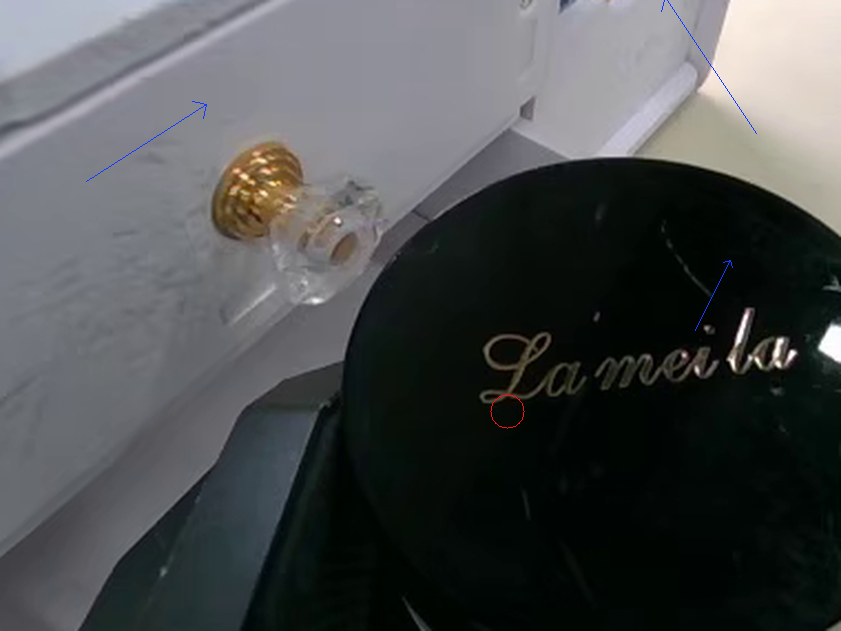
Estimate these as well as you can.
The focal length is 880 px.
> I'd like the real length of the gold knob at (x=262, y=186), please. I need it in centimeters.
1.4
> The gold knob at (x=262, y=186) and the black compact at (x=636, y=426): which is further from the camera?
gold knob
